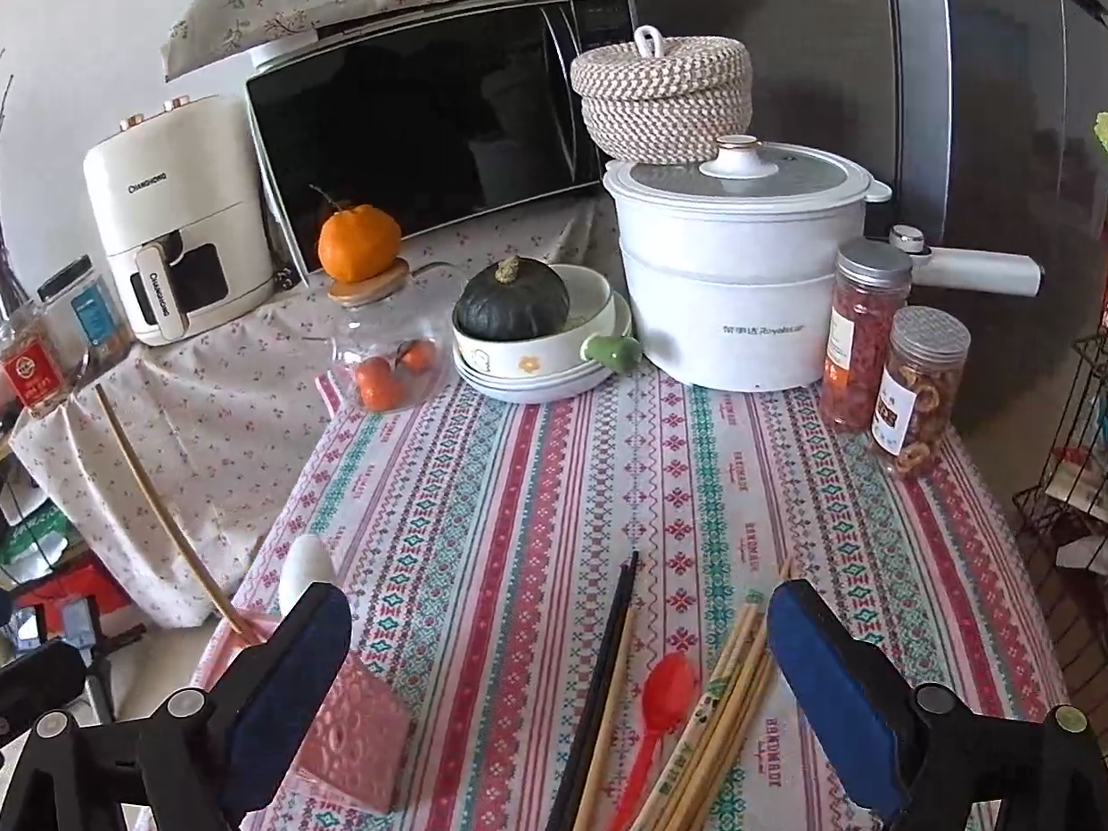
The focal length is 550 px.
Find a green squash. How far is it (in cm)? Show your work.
Position in the image: (515, 297)
Edges: (459, 299), (569, 299)
Span in the image = 569 − 459 = 110 px
True span ≈ 9.8 cm
Depth = focal length × true span ÷ span in the image = 550 × 9.8 ÷ 110 = 49.0 cm
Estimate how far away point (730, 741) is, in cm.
24.4
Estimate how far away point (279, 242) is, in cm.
60.5
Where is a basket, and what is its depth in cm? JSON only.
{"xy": [659, 100], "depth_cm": 38.3}
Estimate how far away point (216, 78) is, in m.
0.557
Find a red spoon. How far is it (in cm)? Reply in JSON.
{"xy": [669, 691], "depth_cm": 27.2}
